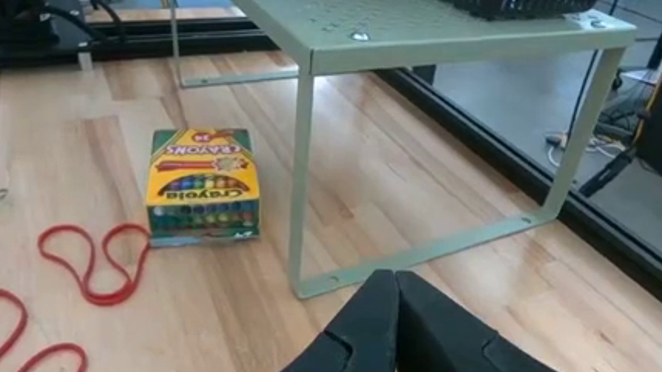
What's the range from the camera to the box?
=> around 33.3 cm
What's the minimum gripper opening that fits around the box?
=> around 7.3 cm
